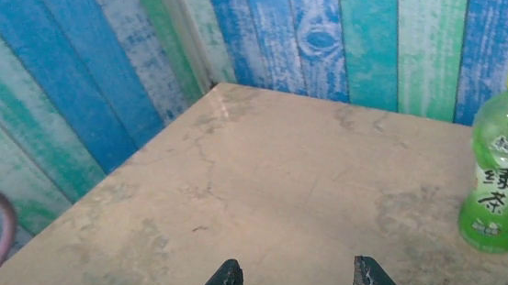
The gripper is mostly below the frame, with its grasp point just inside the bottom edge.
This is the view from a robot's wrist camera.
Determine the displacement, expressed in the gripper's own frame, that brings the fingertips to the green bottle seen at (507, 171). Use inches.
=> right: 7.2; down: 3.3; forward: 8.0
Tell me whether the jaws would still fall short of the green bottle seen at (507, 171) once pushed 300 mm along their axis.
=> No.
